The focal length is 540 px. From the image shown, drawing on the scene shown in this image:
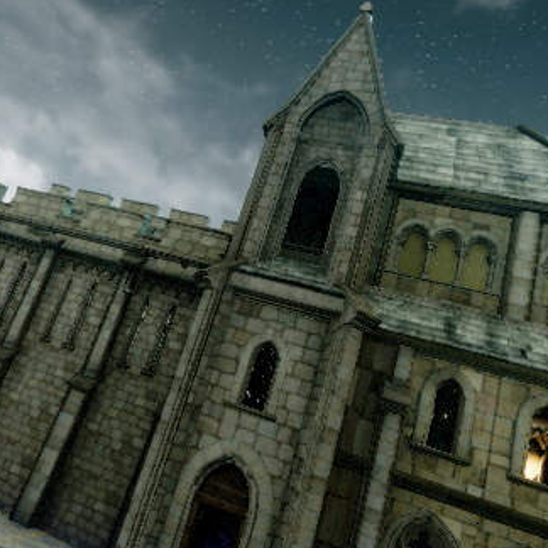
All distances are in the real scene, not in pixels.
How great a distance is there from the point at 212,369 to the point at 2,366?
315 inches

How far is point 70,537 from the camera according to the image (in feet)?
52.6

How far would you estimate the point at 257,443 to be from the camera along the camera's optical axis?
1469 cm

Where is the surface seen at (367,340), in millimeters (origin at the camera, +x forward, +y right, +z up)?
(16254, 2577, -1861)

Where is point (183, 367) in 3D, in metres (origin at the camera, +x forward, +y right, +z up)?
(15.17, -2.60, -2.60)

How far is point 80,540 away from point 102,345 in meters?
5.85

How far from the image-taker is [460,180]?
19732mm

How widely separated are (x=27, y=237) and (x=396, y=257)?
44.6 ft

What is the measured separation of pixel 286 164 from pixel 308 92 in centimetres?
284

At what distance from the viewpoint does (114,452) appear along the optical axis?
1695cm

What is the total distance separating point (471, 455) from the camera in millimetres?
15039

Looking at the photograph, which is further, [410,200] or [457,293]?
[410,200]

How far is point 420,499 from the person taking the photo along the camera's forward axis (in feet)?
48.4

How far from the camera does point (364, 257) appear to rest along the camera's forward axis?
16.2m

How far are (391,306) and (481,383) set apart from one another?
3119 mm

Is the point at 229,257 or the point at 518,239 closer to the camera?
the point at 229,257

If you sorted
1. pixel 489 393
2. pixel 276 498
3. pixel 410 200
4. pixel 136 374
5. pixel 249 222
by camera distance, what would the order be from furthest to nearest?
pixel 410 200, pixel 136 374, pixel 249 222, pixel 489 393, pixel 276 498

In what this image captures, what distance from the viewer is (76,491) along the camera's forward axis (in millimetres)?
16541

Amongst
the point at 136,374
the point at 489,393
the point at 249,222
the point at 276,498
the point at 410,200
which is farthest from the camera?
the point at 410,200

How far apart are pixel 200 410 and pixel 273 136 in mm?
8942

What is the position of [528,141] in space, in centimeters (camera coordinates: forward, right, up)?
(2305, 996, 539)

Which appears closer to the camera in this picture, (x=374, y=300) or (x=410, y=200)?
(x=374, y=300)

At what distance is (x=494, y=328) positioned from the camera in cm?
1672
